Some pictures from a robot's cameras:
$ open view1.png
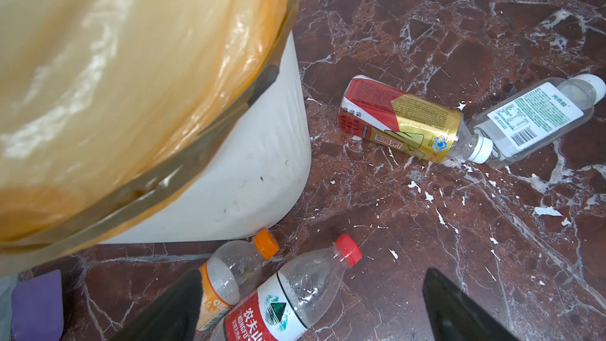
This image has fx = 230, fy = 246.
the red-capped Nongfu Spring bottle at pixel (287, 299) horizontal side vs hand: left
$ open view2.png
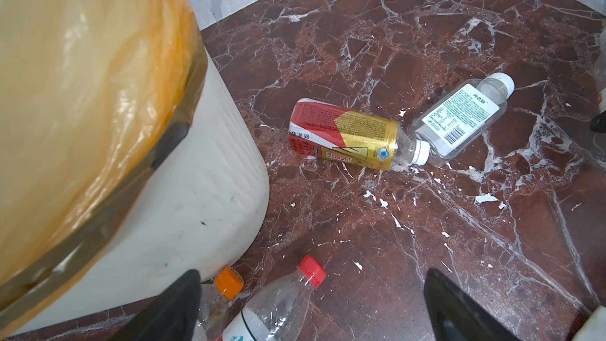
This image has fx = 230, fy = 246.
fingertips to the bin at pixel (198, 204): 10.6 centimetres
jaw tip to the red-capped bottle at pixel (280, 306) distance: 18.2 centimetres
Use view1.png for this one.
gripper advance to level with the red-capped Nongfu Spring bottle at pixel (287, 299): 8.1 centimetres
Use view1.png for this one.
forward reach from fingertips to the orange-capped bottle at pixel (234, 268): 11.4 centimetres
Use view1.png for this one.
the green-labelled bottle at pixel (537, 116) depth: 27.9 centimetres
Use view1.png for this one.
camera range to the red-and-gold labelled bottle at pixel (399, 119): 27.5 centimetres
